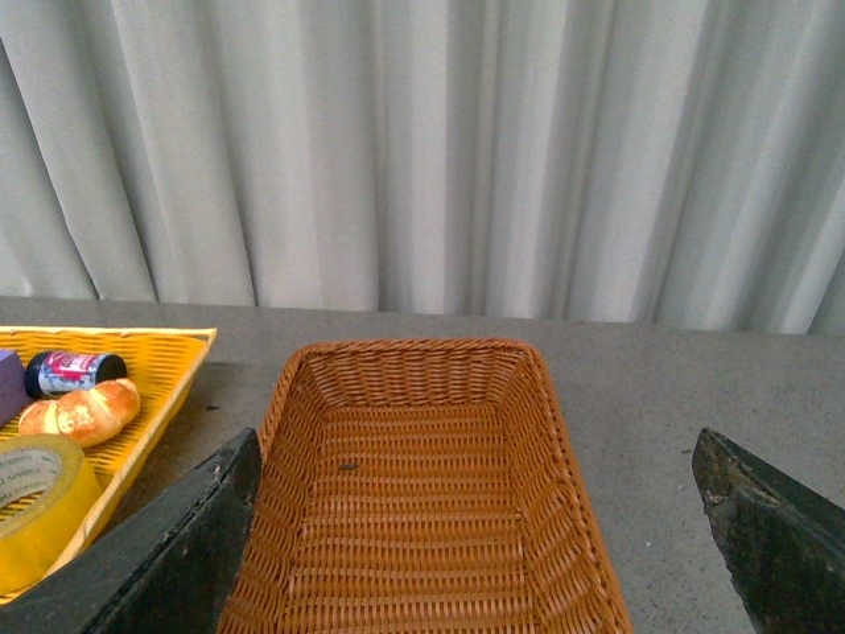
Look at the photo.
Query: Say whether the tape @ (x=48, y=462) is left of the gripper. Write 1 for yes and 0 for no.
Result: 1
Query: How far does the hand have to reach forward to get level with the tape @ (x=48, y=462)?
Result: 21.5 centimetres.
